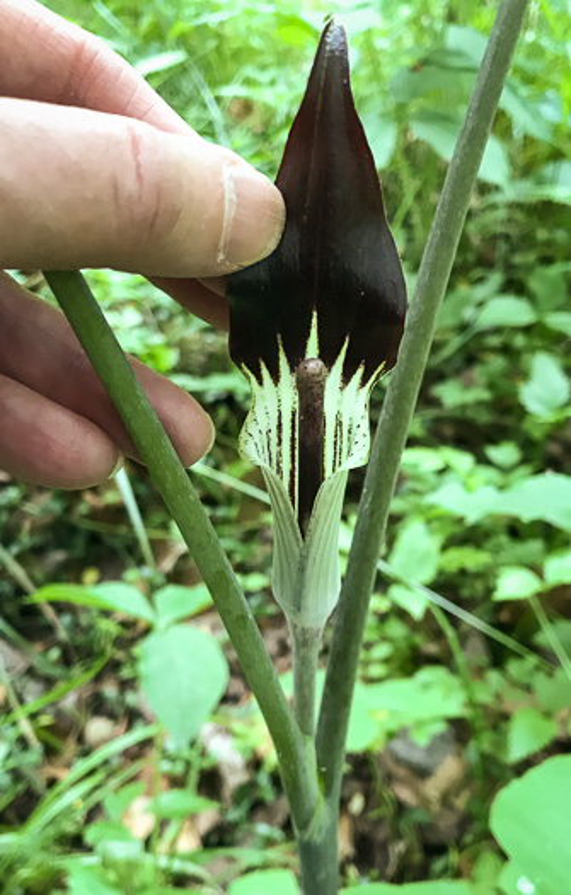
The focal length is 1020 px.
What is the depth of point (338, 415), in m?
0.154
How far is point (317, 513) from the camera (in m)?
0.152
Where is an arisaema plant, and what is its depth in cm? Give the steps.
Location: (319, 343)
Opposite edges: (304, 732), (340, 26)
Apparent size = sqrt((340 - 304)**2 + (732 - 26)**2) = 707 px
Physical size ~ 10.3 cm
Depth = focal length * physical size / apparent size = 1020 * 10.3 / 707 = 14.9 cm
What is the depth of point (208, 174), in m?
0.143
